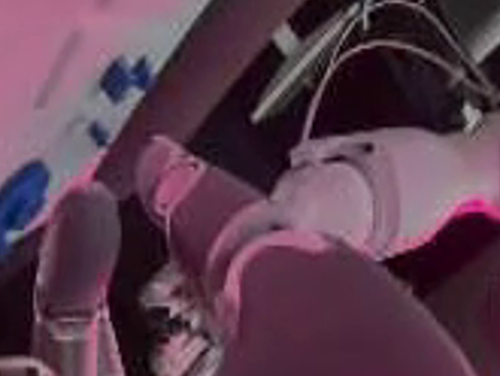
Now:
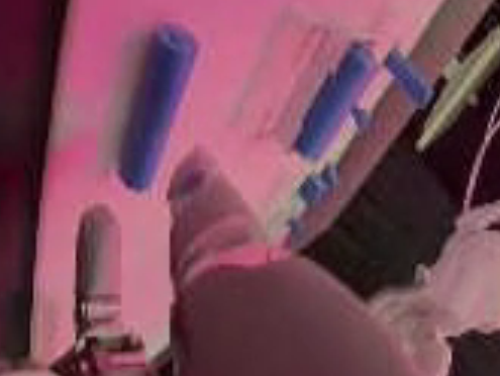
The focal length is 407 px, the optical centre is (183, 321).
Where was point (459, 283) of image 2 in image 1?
[292, 214]
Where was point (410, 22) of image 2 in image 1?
out of view
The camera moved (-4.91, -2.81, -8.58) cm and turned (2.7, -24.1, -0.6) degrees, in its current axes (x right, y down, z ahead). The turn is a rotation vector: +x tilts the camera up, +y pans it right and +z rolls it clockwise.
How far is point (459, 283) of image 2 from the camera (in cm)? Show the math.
Same point in image 1: (292, 214)
Lens distortion: too large to triangulate
Estimated depth: about 35.8 cm
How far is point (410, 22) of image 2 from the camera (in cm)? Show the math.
Same point in image 1: out of view, so can't triangulate
Estimated depth: about 27.6 cm
